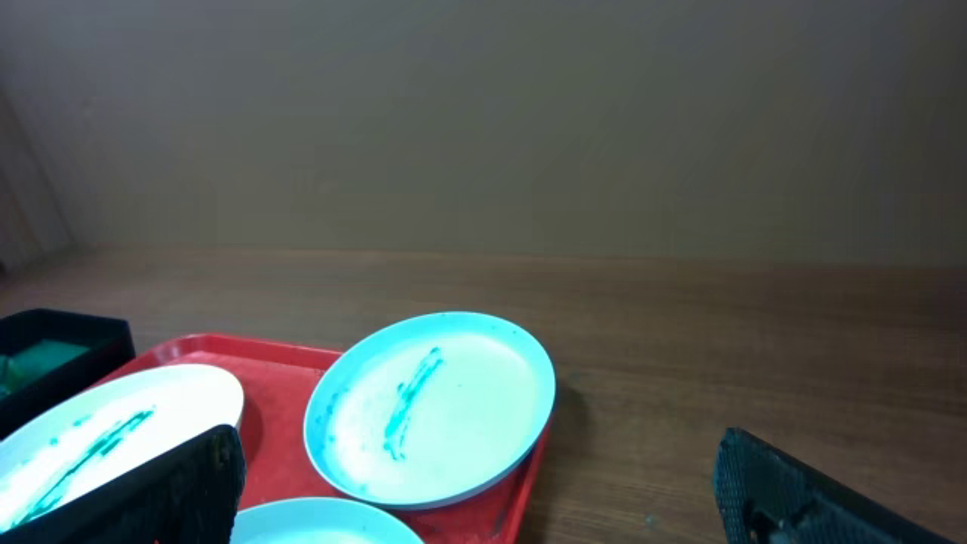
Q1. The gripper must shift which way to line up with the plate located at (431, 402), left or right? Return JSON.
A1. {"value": "left"}

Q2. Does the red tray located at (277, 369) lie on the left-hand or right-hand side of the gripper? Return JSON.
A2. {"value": "left"}

